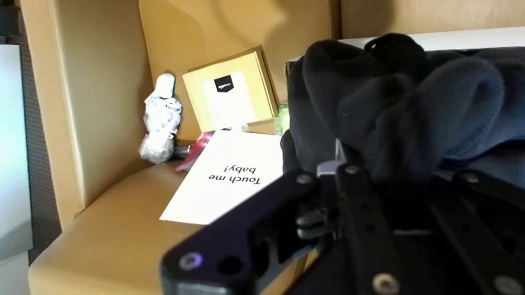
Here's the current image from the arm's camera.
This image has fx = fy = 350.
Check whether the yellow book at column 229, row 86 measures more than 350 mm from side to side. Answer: no
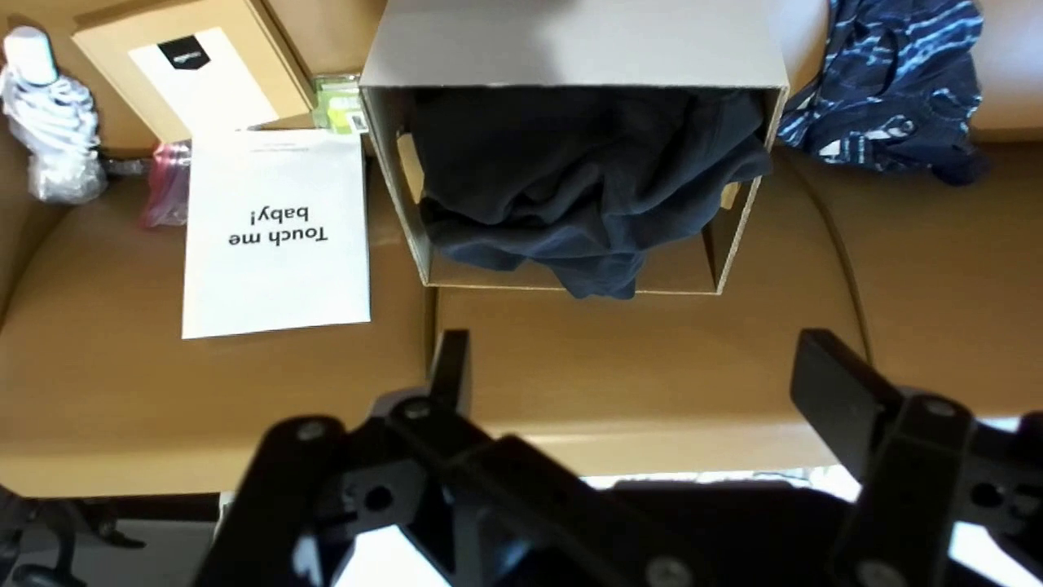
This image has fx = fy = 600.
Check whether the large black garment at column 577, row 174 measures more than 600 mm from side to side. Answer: no
